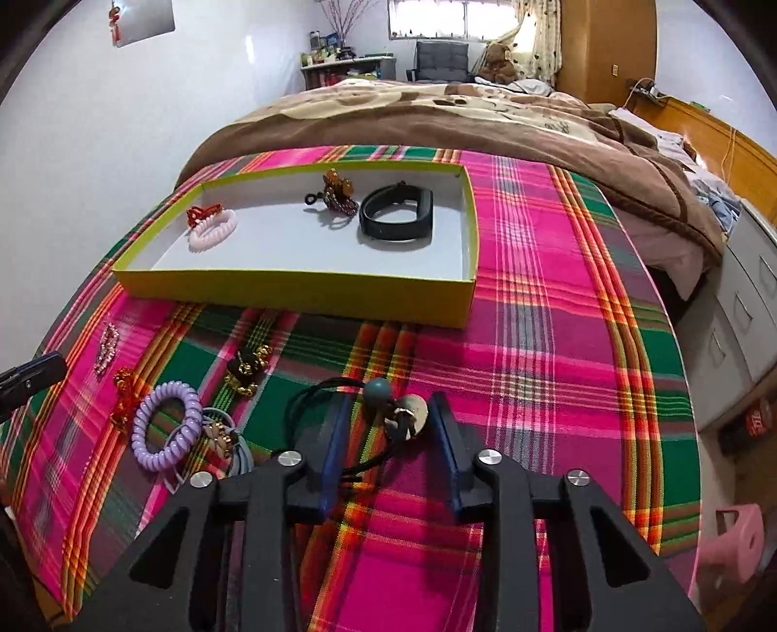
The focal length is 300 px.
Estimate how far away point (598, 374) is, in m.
0.127
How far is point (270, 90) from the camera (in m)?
1.598
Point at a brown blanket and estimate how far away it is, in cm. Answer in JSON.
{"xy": [608, 139], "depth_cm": 70.1}
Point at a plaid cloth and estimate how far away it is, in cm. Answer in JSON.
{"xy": [565, 367], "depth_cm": 13.3}
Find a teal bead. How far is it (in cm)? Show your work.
Pixel: (379, 391)
Edge pixels: (363, 392), (392, 392)
Apparent span = 392 - 363 = 29 px
Actual span: about 1.2 cm
Distance = focal length * actual span / apparent span = 300 * 1.2 / 29 = 12.4 cm
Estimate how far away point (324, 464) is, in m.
0.077
